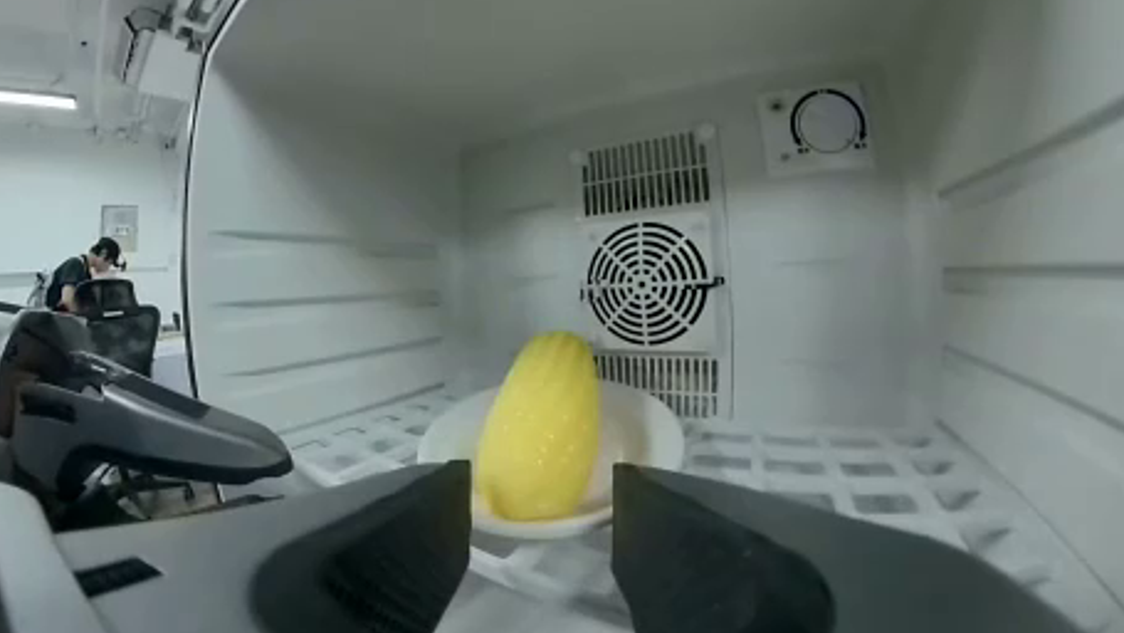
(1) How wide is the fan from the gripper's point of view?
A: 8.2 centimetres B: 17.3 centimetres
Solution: A
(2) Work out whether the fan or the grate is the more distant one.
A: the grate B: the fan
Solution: B
